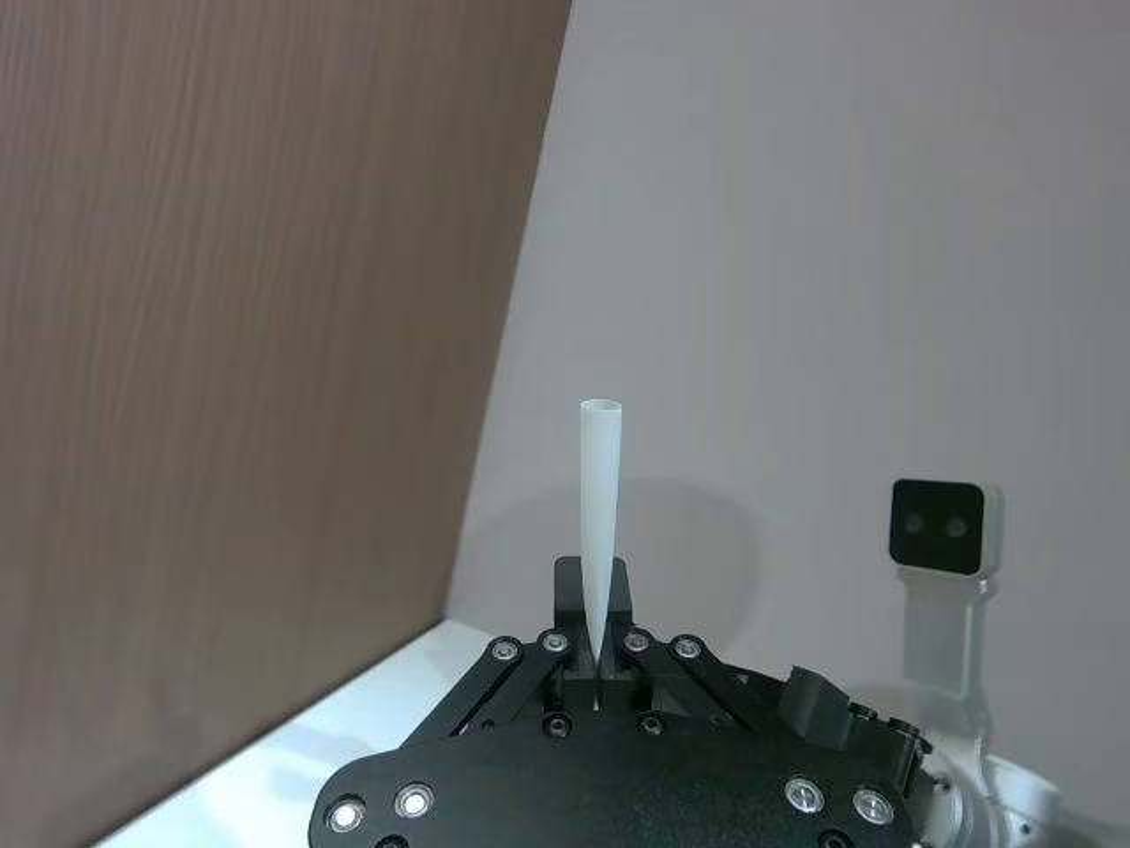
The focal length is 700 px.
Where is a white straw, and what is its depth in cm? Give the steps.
Location: (597, 414)
Opposite edges: (601, 400), (601, 647)
Size in pixels = 647 - 400 = 247 px
Actual size ~ 5.6 cm
Distance from the camera = focal length * actual size / size in pixels = 700 * 5.6 / 247 = 15.9 cm
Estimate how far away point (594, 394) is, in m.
0.76
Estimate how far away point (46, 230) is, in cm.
30.2
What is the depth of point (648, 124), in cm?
71.4
